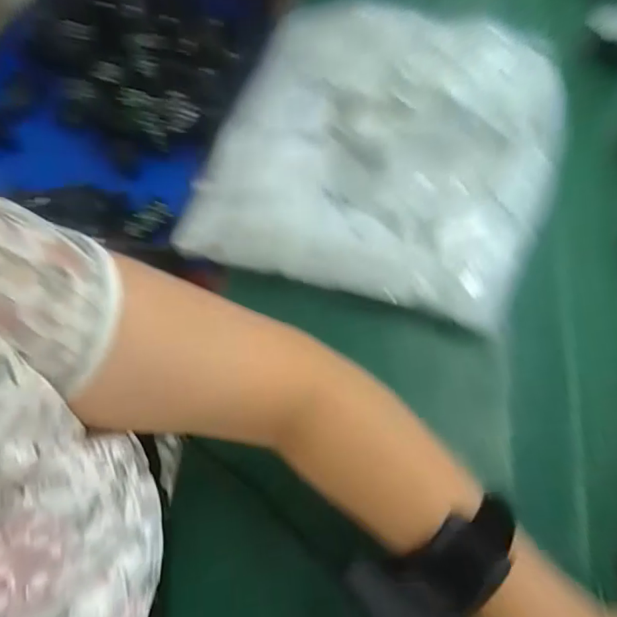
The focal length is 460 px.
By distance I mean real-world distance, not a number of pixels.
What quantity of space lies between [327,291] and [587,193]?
253 millimetres

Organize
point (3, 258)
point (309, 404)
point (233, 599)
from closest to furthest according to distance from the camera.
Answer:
1. point (3, 258)
2. point (309, 404)
3. point (233, 599)

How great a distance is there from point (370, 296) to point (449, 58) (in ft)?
0.75

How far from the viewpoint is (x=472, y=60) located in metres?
0.43

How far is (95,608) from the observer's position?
0.601ft

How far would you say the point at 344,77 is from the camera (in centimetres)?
45.3

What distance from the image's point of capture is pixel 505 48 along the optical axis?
0.43m

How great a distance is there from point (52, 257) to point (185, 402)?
0.325 feet

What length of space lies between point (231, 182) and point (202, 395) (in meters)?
0.25

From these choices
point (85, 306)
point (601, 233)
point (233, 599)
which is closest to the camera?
point (85, 306)

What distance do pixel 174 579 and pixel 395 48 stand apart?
51.5 cm

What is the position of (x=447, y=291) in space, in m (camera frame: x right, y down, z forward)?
(0.112, -0.013, 0.385)

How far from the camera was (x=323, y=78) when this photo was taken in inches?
18.00

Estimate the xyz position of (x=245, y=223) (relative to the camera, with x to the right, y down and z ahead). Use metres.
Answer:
(-0.056, -0.073, 0.404)

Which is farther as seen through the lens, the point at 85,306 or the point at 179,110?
the point at 179,110

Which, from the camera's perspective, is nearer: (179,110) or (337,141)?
(337,141)

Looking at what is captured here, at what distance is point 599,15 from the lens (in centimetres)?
50.3

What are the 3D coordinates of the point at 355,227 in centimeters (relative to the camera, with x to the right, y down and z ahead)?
(4.0, -7.0, 41.0)

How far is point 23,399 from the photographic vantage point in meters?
0.15

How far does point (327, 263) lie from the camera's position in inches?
15.80

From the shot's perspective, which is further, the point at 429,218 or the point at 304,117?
the point at 304,117

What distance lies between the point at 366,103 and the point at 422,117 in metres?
0.05

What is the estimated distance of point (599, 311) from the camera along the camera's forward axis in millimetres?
417
